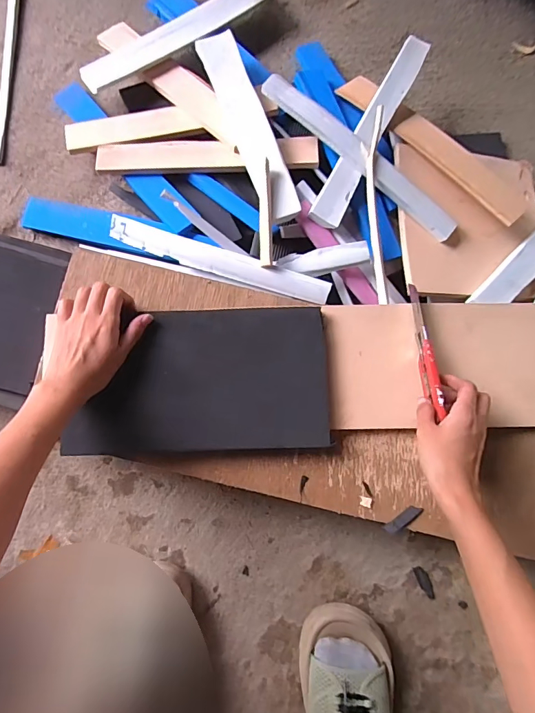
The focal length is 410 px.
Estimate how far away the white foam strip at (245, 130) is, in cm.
51.7
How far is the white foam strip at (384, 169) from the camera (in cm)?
49.6
